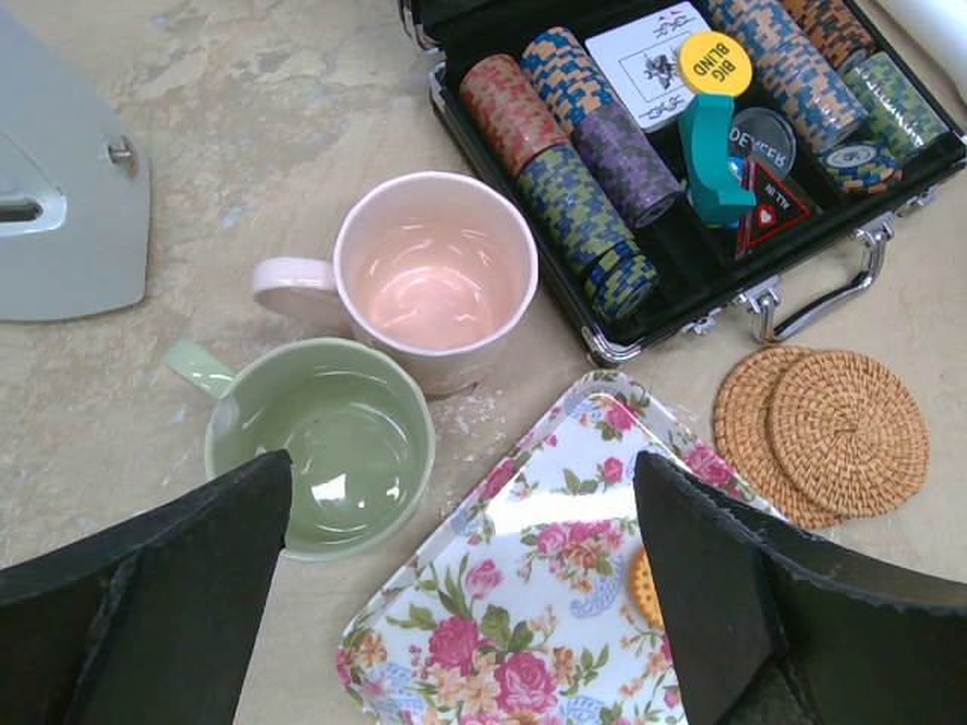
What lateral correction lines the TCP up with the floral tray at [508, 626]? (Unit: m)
right 0.016

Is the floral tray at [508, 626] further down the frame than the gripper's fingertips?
yes

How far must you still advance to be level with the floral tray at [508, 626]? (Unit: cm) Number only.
1.9

